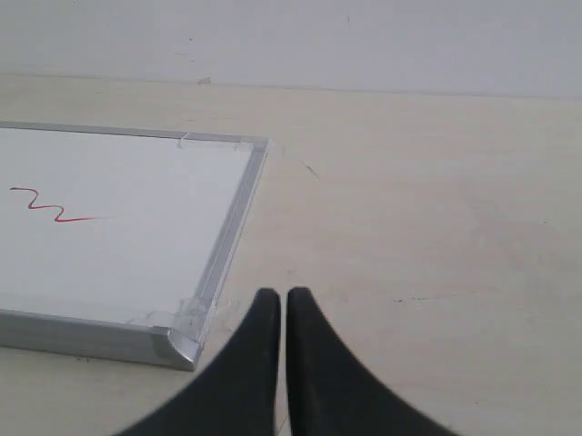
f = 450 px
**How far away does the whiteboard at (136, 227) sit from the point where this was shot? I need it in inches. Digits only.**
16.1

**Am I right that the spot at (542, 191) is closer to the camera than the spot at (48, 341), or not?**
No

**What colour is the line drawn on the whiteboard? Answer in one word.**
Red

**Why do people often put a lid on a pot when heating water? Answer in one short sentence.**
A lid keeps the heat in so the water boils sooner.

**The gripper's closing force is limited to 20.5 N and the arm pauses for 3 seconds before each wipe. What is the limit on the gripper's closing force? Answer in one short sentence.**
The closing force is limited to 20.5 N.

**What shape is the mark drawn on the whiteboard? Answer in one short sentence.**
It is a wavy, zigzagging line.

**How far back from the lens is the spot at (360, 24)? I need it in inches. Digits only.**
23.7

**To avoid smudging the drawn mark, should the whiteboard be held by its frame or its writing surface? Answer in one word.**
Frame

